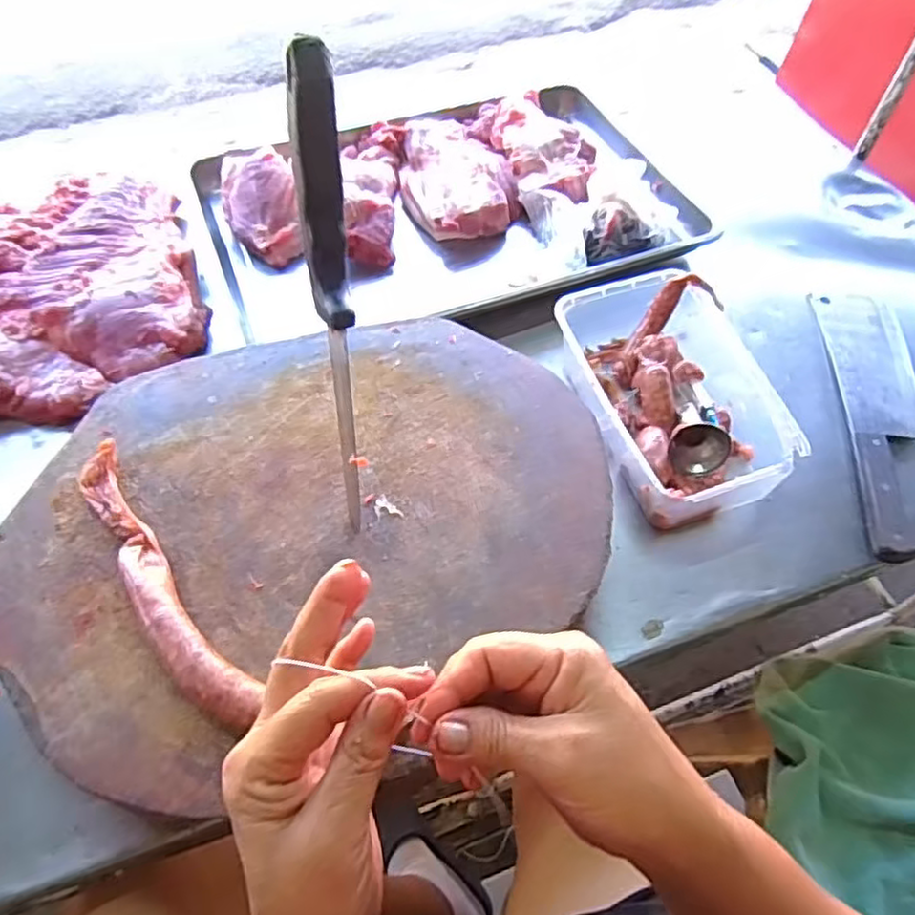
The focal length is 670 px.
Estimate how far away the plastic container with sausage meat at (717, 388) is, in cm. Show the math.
Endpoints: (614, 283), (741, 507)
Actual size ≈ 25.1 cm
Size in pixels = √((741 - 614)² + (507 - 283)²) = 257 px
Distance = focal length × actual size / size in pixels = 670 × 25.1 / 257 = 65.4 cm
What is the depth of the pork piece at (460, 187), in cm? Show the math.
Endpoints: (453, 119), (453, 240)
Actual size ≈ 15.7 cm
Size in pixels = 240 - 119 = 121 px
Distance = focal length × actual size / size in pixels = 670 × 15.7 / 121 = 86.9 cm
